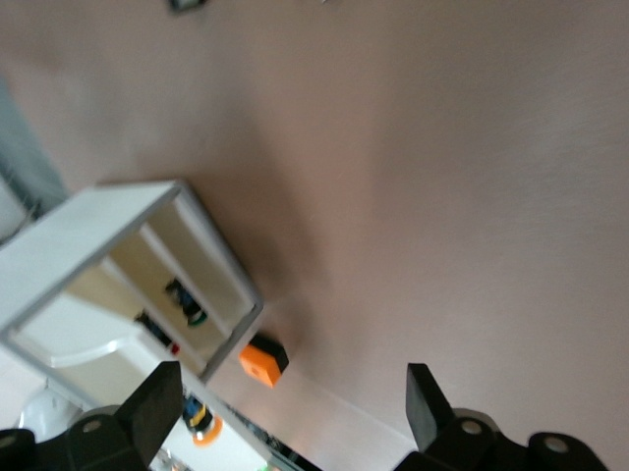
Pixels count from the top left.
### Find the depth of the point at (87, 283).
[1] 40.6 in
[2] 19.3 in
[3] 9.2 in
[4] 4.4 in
2

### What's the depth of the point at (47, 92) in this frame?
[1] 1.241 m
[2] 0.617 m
2

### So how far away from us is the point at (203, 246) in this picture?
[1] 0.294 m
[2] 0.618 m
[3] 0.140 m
2

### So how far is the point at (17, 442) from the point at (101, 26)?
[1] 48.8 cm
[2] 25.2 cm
1

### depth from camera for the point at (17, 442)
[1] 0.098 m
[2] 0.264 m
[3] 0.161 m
1

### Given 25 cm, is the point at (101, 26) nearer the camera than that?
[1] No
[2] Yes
1

